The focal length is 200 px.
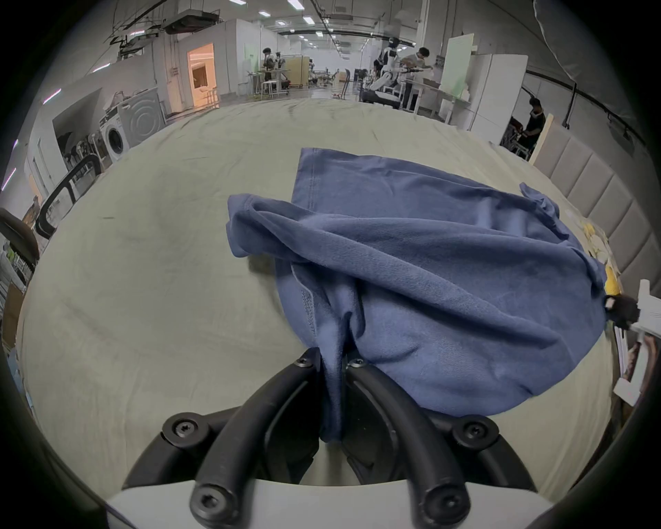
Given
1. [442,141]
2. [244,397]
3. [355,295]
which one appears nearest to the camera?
[244,397]

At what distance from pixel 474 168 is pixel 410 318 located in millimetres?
357

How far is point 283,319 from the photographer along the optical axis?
10.3 centimetres

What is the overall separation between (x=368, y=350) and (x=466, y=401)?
66mm

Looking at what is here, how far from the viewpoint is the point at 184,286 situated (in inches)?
4.25

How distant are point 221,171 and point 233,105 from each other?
2.283 feet

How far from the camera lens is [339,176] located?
186mm

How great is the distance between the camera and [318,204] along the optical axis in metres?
0.161

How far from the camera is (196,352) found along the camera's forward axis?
0.281 feet

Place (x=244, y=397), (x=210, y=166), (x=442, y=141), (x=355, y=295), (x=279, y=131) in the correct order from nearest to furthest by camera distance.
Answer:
(x=244, y=397) < (x=355, y=295) < (x=210, y=166) < (x=279, y=131) < (x=442, y=141)

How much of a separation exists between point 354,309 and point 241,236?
0.083 metres

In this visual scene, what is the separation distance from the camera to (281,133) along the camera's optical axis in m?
0.275

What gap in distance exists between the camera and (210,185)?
0.577 ft

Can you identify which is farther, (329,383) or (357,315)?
(357,315)

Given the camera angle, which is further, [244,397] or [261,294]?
[261,294]

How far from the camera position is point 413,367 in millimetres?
89

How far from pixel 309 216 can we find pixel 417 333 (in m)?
0.105

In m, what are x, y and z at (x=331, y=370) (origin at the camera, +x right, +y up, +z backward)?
(0.000, -0.049, -0.084)

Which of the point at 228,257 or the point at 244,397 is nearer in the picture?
the point at 244,397

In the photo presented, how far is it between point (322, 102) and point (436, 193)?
0.612 metres

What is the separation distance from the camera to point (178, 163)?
0.221 metres

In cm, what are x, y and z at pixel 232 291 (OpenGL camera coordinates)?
(-6.0, -1.6, -10.9)

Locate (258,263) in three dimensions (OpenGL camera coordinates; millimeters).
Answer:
(-47, 1, -122)
